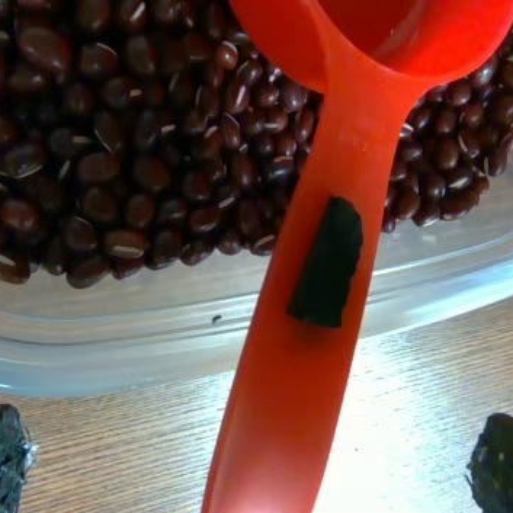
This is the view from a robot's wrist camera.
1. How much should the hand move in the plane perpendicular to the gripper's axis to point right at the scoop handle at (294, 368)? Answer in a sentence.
In the plane perpendicular to the gripper's axis, the tool must move to align with the scoop handle by 0.6 centimetres right and 2.8 centimetres up.
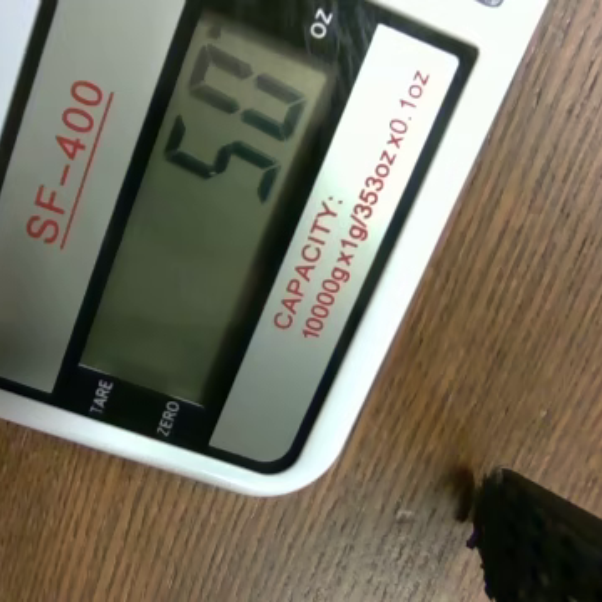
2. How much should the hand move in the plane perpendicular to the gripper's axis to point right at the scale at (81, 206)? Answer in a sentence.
In the plane perpendicular to the gripper's axis, the tool must move to align with the scale by 2.0 centimetres left and 5.1 centimetres up.
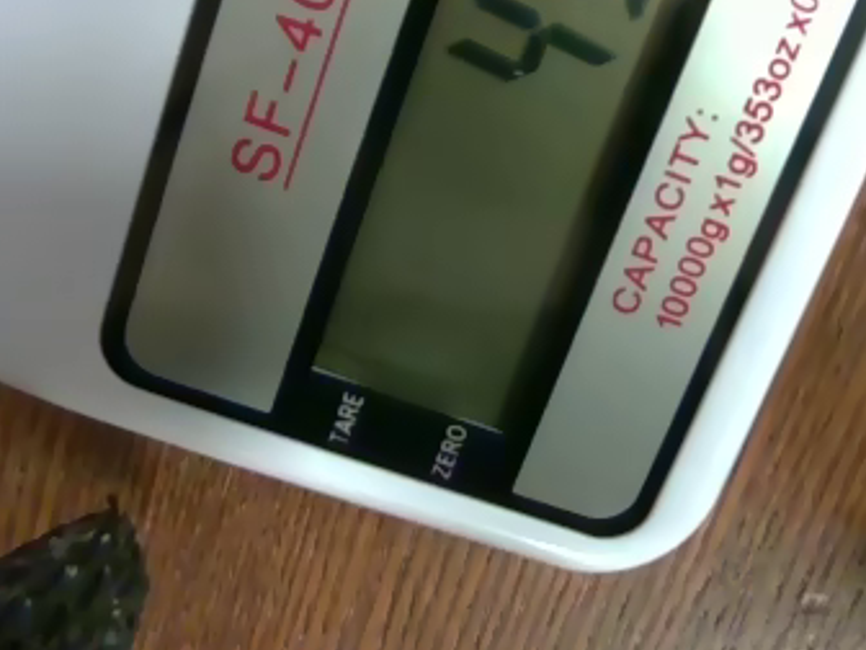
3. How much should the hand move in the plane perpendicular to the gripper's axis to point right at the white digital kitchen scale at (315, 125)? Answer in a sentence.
In the plane perpendicular to the gripper's axis, the tool must move to align with the white digital kitchen scale by 2.0 centimetres left and 5.1 centimetres up.
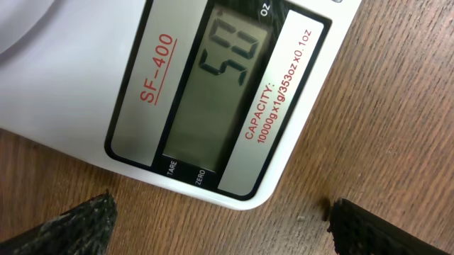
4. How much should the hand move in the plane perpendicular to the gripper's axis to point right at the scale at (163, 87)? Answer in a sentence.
In the plane perpendicular to the gripper's axis, the tool must move to align with the scale by 2.0 centimetres left and 5.1 centimetres up.
